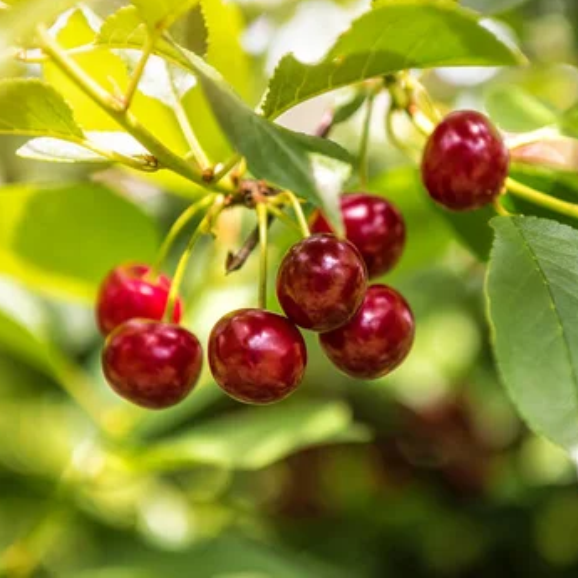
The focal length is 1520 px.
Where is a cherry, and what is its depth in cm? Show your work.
Pixel: (151, 362)
Endpoints: (104, 352), (200, 372)
Span in pixels = sqrt((200 - 104)^2 + (372 - 352)^2) = 98 px
Real span ≈ 2.0 cm
Distance = focal length * real span / span in pixels = 1520 * 2.0 / 98 = 31.0 cm
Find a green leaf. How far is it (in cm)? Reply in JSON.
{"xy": [570, 337], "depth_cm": 27.0}
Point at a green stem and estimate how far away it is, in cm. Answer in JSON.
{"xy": [567, 208], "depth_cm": 30.6}
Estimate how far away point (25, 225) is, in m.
0.405
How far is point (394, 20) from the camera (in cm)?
26.3
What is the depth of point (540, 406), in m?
0.260
